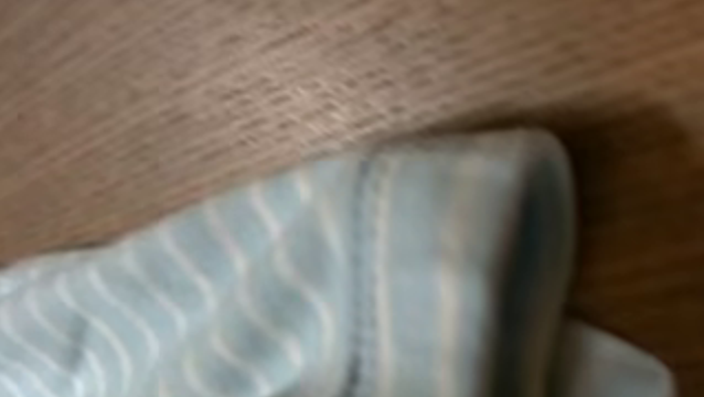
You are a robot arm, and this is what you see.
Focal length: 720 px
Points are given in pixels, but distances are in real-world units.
Measured point to point, the spot at pixel column 349, row 82 and the spot at pixel column 25, row 327 are 9.8 cm apart.
Depth-wise, of the spot at pixel column 25, row 327 and the spot at pixel column 356, row 334, the nearer is the spot at pixel column 356, row 334.
The distance from the camera to the spot at pixel column 468, row 384 is 8.9 cm.
In the depth comparison of the spot at pixel column 221, row 263 and the spot at pixel column 464, row 389, the closer one is the spot at pixel column 464, row 389.
Relative to the camera, the spot at pixel column 349, row 82 sits at a depth of 10.8 cm.
The picture puts the spot at pixel column 493, row 82 at a depth of 9.4 cm.
The distance from the spot at pixel column 221, row 263 to the spot at pixel column 356, row 334 is 3.1 cm.
The straight-line distance between the spot at pixel column 493, row 82 and the spot at pixel column 468, row 384 is 3.9 cm.
